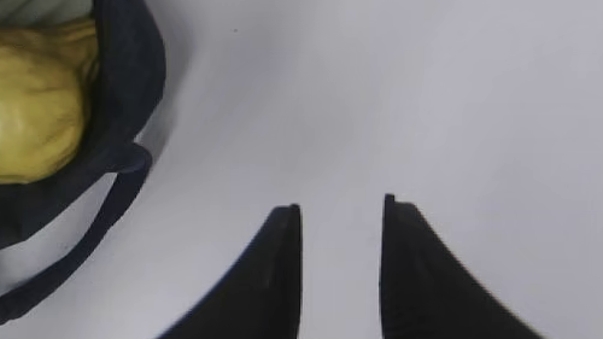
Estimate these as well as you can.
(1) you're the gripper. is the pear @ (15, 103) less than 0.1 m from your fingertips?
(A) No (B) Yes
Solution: A
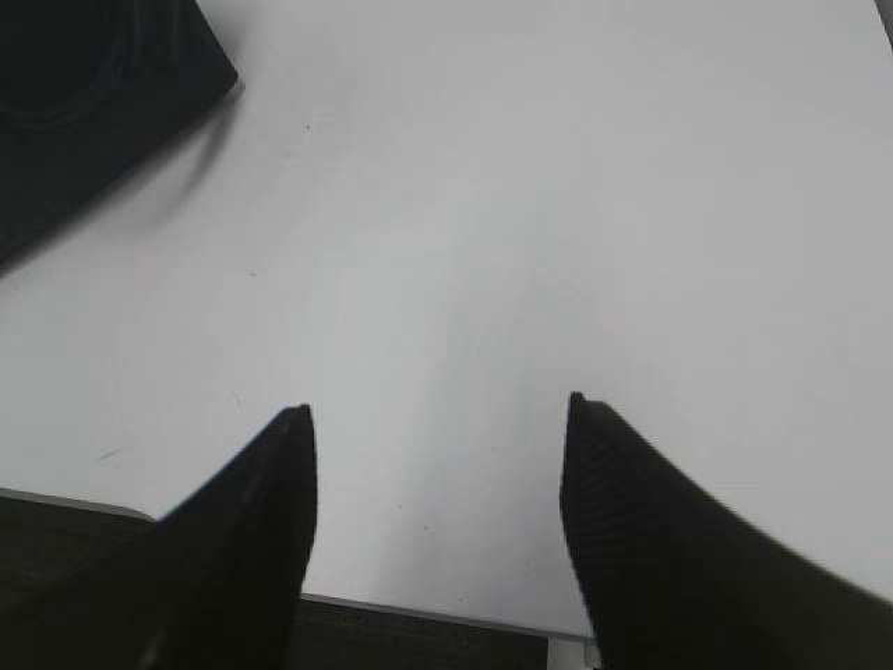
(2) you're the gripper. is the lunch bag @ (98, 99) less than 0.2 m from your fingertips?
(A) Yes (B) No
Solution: B
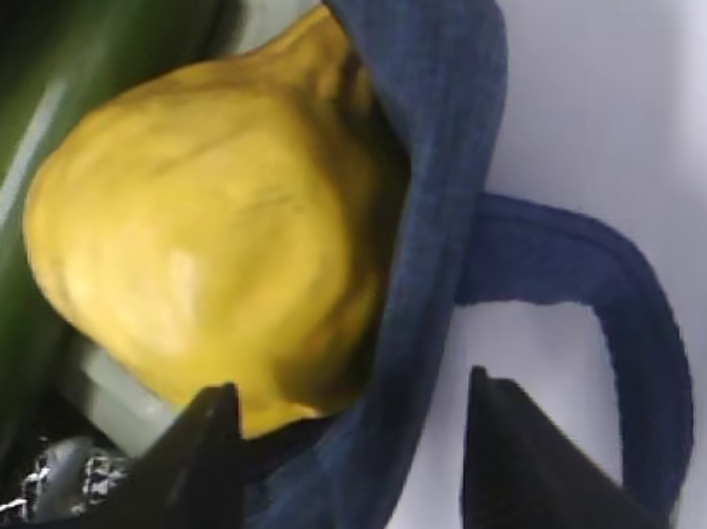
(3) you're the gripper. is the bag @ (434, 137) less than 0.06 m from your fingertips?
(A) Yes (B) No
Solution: A
